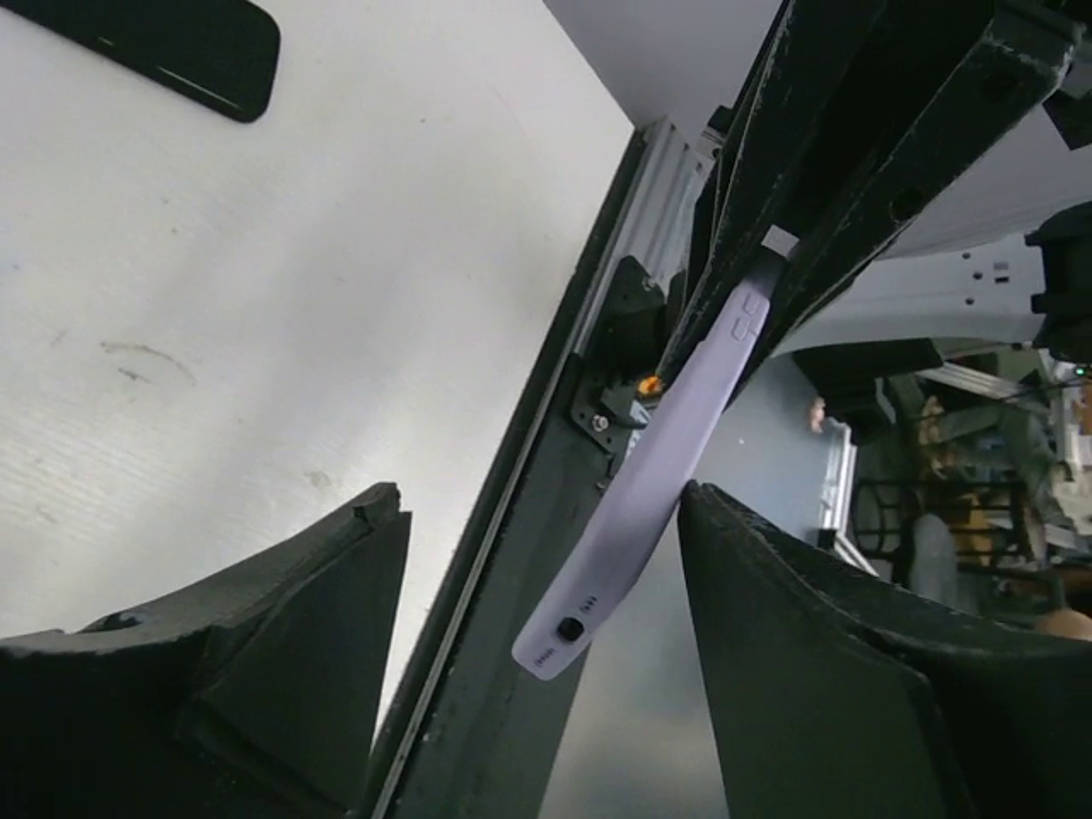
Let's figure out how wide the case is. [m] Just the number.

0.013

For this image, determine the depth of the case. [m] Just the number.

0.142

